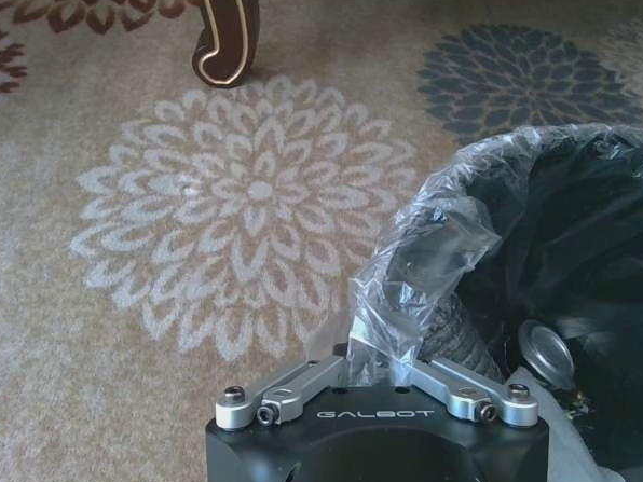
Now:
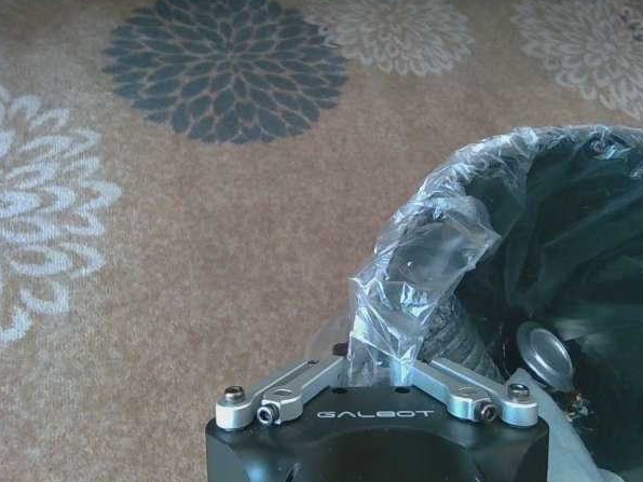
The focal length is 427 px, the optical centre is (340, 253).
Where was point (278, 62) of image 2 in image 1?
[575, 104]
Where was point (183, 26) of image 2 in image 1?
[486, 57]
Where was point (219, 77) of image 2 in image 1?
[519, 111]
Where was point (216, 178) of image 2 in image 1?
hidden
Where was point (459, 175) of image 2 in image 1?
moved
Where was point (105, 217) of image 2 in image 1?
hidden
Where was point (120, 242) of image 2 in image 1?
hidden
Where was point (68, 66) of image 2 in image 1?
[390, 81]
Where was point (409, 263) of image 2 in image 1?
moved
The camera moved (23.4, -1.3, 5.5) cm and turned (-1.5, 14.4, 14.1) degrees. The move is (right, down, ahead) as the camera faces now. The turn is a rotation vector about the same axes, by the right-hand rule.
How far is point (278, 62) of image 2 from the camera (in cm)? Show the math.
Same point in image 1: (575, 104)
Lens distortion: small
Without the rotation = (575, 104) rotated by (1.5, -14.4, -14.1) degrees = (413, 68)
Shift in x = 413 - 278 = 135 px
Pixels from centre = 413 - 340 = 73 px
Depth = (focal length · move right - pixels from centre · move ahead) / shift = (427 · 23.4 - 73 · 5.5) / 135 = (9991.8 - 401.5) / 135 = 9590.3 / 135 = 71.0 cm
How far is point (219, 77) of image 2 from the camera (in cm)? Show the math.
Same point in image 1: (519, 111)
Lens distortion: small
Without the rotation = (519, 111) rotated by (1.5, -14.4, -14.1) degrees = (366, 82)
Shift in x = 366 - 219 = 147 px
Pixels from centre = 366 - 340 = 26 px
Depth = (focal length · move right - pixels from centre · move ahead) / shift = (427 · 23.4 - 26 · 5.5) / 147 = (9991.8 - 143) / 147 = 9848.8 / 147 = 67.0 cm
